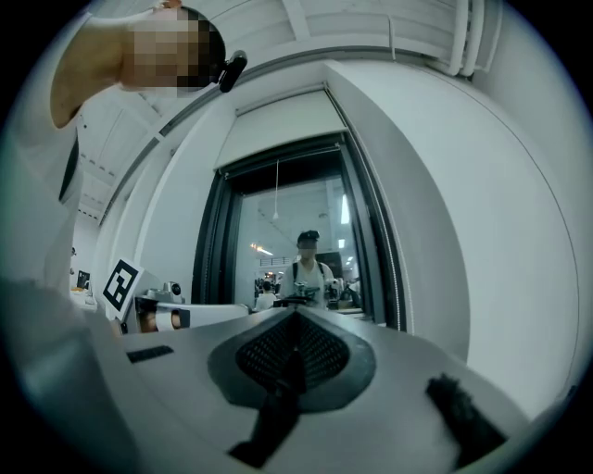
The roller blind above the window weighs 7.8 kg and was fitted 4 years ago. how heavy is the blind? The blind weighs 7.8 kg.
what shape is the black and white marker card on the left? It's roughly square, and looks tilted from this angle.
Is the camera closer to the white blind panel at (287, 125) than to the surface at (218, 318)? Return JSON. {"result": false}
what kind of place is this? It looks like an indoor workspace with pale walls, next to a dark-framed window.
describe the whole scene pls A fisheye view looks across a pale surface, with a black ridged piece in the middle, towards a dark-framed window with a blind partly down. A person with a blurred face leans in at the top left, and a person in a dark cap shows in the window glass. A black and white marker card stands on the left.
